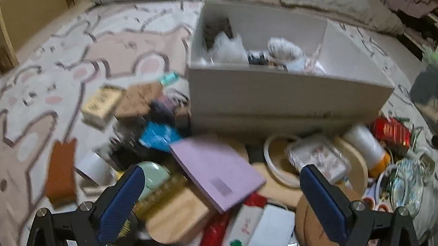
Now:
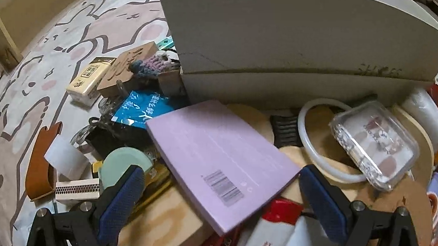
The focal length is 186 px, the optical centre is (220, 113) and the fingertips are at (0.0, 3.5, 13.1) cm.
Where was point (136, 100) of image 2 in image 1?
[154, 128]
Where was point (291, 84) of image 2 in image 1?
[260, 125]
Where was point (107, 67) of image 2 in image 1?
[119, 97]
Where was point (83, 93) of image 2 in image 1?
[99, 116]
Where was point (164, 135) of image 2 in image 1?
[184, 156]
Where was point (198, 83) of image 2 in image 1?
[201, 122]
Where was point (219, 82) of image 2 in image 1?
[215, 122]
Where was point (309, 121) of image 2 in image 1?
[271, 148]
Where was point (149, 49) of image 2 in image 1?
[157, 87]
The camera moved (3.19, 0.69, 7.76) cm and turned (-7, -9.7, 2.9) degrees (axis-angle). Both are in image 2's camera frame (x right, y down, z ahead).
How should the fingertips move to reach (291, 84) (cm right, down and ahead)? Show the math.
Same point in image 1: (260, 125)
Lens distortion: too large to triangulate
Depth by eye ≈ 14.3 cm
Right of the camera ≈ 5.8 cm
Down from the camera ≈ -2.3 cm
From the fingertips = (right, down, depth) - fingertips = (5.8, -2.3, 14.3) - (0.0, 3.5, 13.1) = (5.8, -5.8, 1.2) cm
Between the fingers? no
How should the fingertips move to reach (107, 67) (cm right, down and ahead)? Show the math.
Same point in image 1: (119, 97)
Lens distortion: too large to triangulate
Depth by eye ≈ 20.8 cm
Right of the camera ≈ -15.0 cm
Down from the camera ≈ -6.0 cm
From the fingertips = (right, down, depth) - fingertips = (-15.0, -6.0, 20.8) - (0.0, 3.5, 13.1) = (-15.0, -9.5, 7.7) cm
Between the fingers? no
